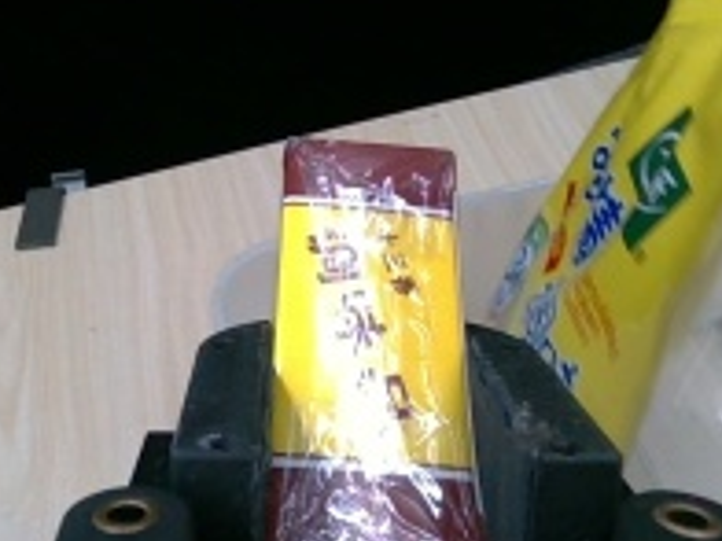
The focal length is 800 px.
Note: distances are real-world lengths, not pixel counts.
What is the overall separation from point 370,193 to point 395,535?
40mm

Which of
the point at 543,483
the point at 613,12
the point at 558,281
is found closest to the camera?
the point at 543,483

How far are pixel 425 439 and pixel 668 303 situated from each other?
0.11 metres

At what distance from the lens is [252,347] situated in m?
0.09

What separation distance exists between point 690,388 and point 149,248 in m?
0.26

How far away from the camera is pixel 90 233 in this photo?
41.4cm

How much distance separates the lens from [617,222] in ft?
0.64

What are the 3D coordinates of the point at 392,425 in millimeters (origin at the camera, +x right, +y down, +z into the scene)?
(3, 16, 81)

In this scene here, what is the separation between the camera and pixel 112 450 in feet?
1.07

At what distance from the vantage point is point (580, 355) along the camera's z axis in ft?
0.63

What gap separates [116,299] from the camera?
15.05 inches

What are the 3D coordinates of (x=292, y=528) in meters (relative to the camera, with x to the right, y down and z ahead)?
(-0.007, 0.025, 0.074)

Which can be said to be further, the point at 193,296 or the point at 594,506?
the point at 193,296

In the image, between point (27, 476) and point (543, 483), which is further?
point (27, 476)

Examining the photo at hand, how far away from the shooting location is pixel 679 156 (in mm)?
174

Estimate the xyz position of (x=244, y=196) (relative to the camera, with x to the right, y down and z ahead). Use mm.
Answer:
(-62, -39, 426)

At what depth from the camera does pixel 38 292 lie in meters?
0.39

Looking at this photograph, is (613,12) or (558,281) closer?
(558,281)

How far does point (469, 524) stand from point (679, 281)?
0.11 m

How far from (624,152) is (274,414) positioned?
15.0 centimetres

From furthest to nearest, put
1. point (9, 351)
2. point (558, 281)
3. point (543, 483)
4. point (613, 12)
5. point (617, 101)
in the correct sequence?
point (613, 12)
point (9, 351)
point (617, 101)
point (558, 281)
point (543, 483)

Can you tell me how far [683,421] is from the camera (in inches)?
12.89
